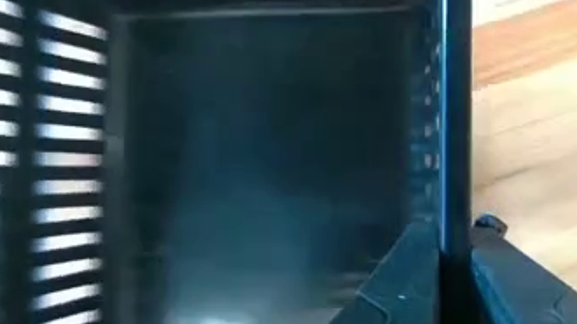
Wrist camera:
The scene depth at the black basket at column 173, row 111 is 16.5cm.
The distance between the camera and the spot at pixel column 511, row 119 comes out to 14.4cm.
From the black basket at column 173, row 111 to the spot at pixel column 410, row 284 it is 10.6cm.
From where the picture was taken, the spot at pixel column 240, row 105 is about 16.1cm away.
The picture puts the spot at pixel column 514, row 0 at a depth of 14.5cm.
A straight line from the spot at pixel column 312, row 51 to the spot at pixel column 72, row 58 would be 6.3cm long.
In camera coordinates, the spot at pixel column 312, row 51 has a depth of 15.6cm.
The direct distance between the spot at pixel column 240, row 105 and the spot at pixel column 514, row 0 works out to 8.0cm.
